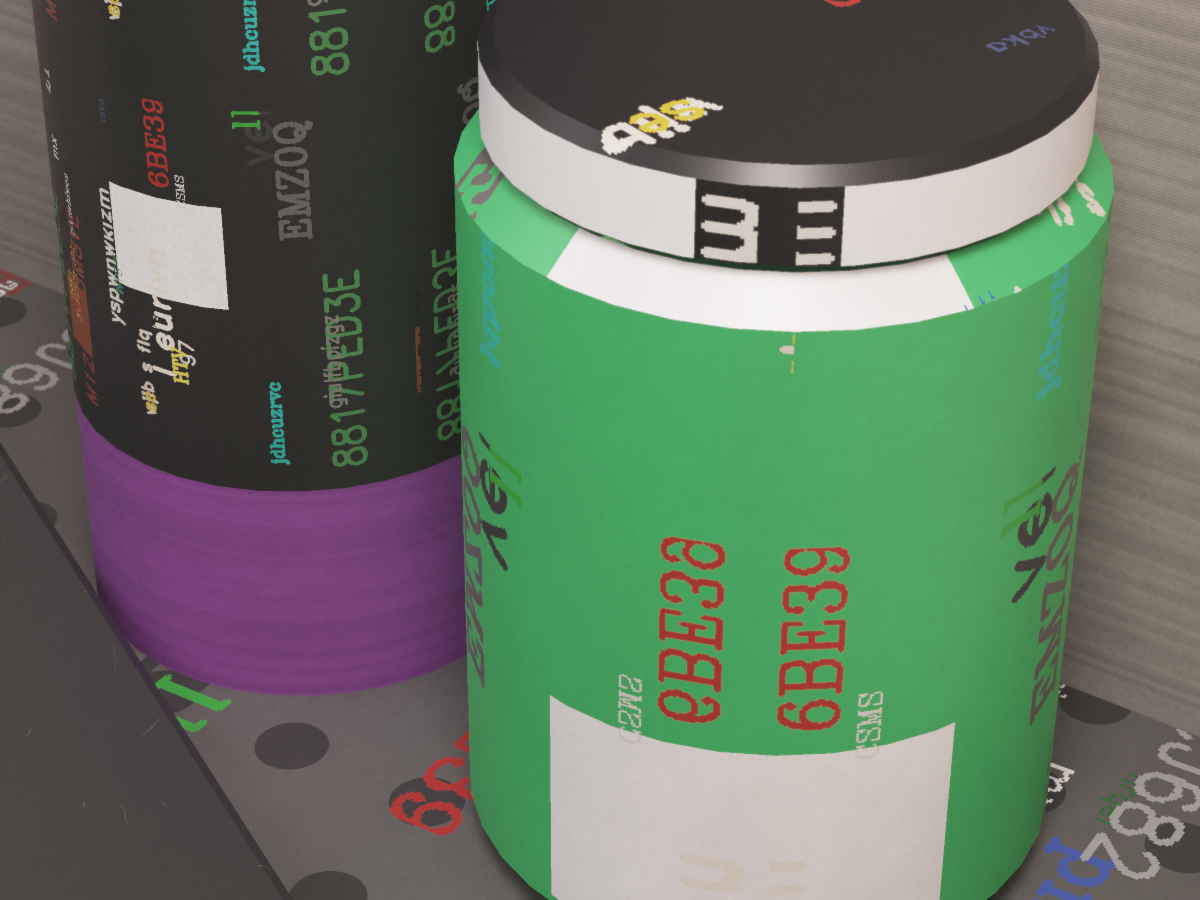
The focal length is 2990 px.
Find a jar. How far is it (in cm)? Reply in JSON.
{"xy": [773, 437], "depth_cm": 37.5}
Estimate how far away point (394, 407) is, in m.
0.459
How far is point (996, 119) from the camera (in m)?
0.370
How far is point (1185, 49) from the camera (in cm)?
42.0
